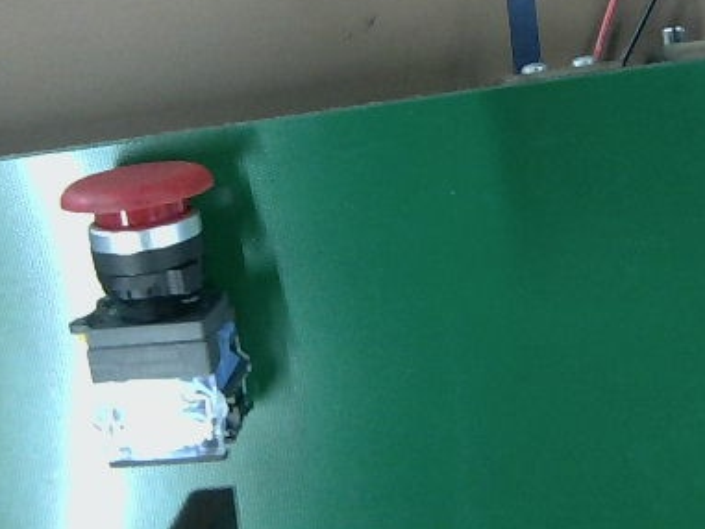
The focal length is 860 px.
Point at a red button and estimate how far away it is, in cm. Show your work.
Pixel: (141, 195)
Edge pixels: (61, 206), (212, 187)
Apparent size = sqrt((212 - 61)^2 + (206 - 187)^2) = 152 px
Real size ≈ 4.0 cm
Distance from the camera = focal length * real size / apparent size = 860 * 4.0 / 152 = 22.6 cm
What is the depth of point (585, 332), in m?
0.254
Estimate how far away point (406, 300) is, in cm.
25.5
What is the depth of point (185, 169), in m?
0.243
